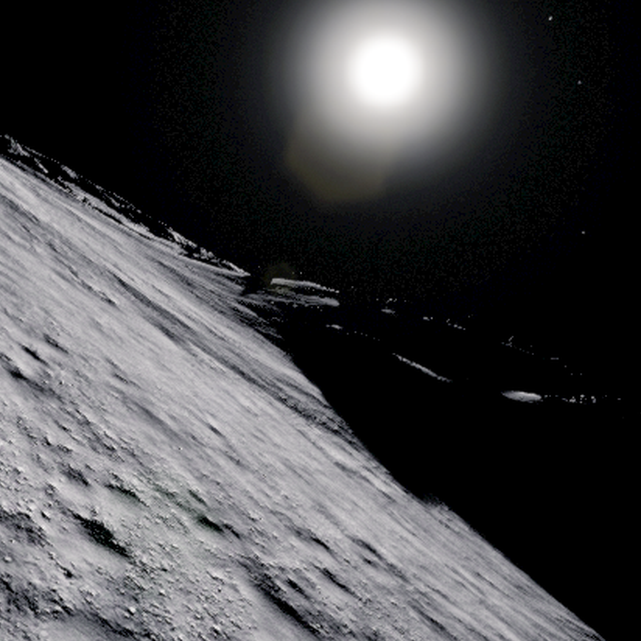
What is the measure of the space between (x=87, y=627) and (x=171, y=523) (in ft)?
7.44

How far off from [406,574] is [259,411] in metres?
6.72

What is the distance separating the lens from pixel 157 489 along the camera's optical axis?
20.8 ft

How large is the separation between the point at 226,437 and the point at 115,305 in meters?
7.74

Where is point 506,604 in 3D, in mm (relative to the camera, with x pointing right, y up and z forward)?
(4647, -7301, 13316)

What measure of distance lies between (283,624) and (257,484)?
3.74 metres

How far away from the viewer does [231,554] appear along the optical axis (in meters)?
6.12

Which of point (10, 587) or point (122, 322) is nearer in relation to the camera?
point (10, 587)

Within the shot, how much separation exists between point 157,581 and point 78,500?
1.19 metres

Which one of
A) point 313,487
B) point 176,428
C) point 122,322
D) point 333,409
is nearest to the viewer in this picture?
point 176,428

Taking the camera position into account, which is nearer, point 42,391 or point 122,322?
point 42,391

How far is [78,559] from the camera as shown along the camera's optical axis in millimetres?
4132

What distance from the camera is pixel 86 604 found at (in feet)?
12.3

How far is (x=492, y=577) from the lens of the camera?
49.4 feet

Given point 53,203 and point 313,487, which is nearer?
point 313,487

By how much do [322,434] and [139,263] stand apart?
69.5 ft

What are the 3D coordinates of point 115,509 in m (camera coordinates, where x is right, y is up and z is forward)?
(-2.29, -2.12, 5.24)

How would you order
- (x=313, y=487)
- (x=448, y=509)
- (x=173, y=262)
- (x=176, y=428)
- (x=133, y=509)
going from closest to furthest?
(x=133, y=509)
(x=176, y=428)
(x=313, y=487)
(x=448, y=509)
(x=173, y=262)

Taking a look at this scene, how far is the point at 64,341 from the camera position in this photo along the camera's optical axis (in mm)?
9111

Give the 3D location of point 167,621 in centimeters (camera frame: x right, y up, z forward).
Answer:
(-138, -270, 423)

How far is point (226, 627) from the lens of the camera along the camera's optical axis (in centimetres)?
474

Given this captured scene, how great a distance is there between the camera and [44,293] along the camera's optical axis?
11270 millimetres

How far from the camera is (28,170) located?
216 feet
